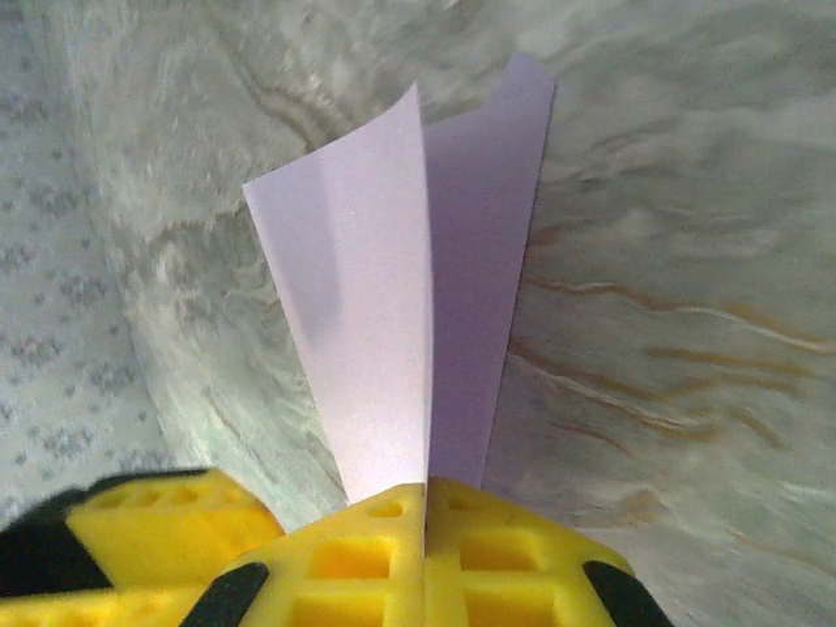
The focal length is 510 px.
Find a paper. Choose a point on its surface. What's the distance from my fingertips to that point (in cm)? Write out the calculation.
Where the fingertips would meet: pixel (425, 507), depth ≈ 9.3 cm
Paper: pixel (346, 216), depth ≈ 14.6 cm
Forward = object depth - fingertip depth = 14.6 - 9.3 = 5.3 cm
Right of the fingertips ≈ -2.2 cm
Down from the fingertips ≈ -6.3 cm
Distance = √(forward² + right² + down²) = √(5.3² + (-2.2)² + (-6.3)²) = 8.5 cm
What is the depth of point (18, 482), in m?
0.57
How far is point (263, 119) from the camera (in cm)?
17.3
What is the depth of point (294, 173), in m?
0.17
